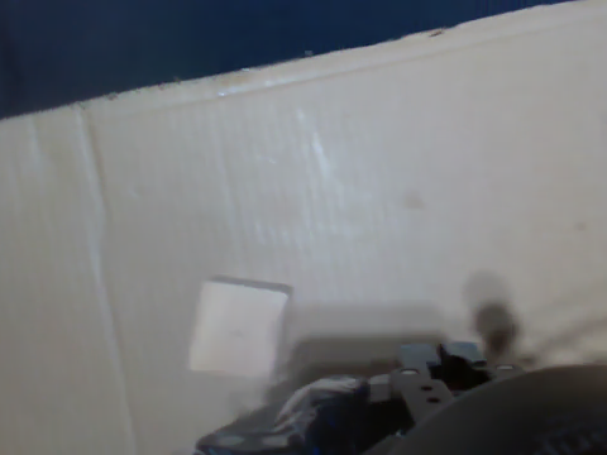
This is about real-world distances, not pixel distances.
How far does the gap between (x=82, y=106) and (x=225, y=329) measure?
163 mm

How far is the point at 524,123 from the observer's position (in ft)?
1.188

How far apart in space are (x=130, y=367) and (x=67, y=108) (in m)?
0.164

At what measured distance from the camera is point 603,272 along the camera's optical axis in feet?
1.180

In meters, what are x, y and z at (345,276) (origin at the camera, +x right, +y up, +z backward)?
(0.027, -0.031, -0.361)

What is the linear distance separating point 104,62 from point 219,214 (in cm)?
11.7

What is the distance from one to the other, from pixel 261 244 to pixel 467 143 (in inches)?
5.77

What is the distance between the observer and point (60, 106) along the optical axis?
36.4cm

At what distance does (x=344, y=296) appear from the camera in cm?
36.1

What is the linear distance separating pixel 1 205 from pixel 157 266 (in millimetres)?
99

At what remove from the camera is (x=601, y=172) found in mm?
361

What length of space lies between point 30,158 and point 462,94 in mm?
271

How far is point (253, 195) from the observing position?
1.189 feet

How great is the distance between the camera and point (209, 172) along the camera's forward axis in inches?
14.29

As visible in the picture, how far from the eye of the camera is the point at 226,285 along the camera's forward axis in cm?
36.2

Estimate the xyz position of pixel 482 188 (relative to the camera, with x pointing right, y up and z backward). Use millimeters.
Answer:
(115, 25, -361)

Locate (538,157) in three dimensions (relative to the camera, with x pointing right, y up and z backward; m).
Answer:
(0.151, 0.045, -0.362)

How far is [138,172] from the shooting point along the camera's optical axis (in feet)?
1.191
